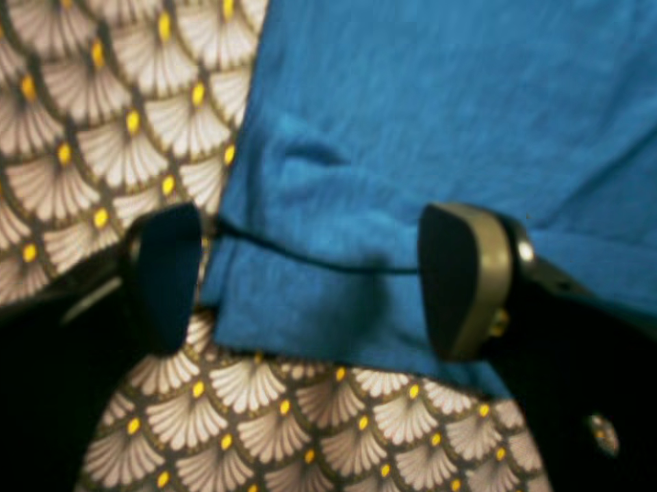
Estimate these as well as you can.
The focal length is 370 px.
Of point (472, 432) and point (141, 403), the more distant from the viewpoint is point (472, 432).
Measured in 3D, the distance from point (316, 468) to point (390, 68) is 185 mm.
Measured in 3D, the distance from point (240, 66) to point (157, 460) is 170 mm.
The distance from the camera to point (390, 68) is 167 mm.
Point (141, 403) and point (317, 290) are 87 mm apart.
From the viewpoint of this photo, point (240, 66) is 155 mm away.
